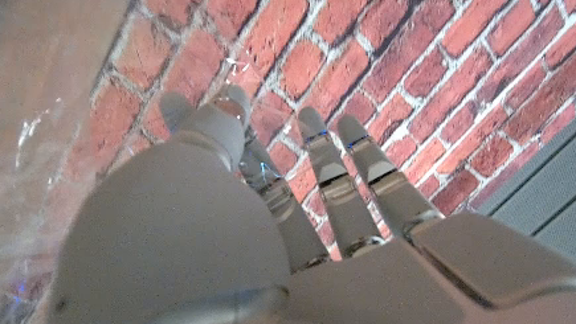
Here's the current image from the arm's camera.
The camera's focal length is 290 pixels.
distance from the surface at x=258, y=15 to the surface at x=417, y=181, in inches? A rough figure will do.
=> About 18 inches.
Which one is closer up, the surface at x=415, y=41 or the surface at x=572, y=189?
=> Pretty sure it's the surface at x=415, y=41.
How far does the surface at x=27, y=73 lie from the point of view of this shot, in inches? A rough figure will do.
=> It's roughly 10 inches from the lens.
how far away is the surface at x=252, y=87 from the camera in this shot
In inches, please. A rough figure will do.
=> The camera is 20 inches from the surface at x=252, y=87.
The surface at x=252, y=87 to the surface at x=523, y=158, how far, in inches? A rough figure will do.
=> Somewhere around 24 inches.
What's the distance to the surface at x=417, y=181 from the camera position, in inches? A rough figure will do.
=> Around 26 inches.
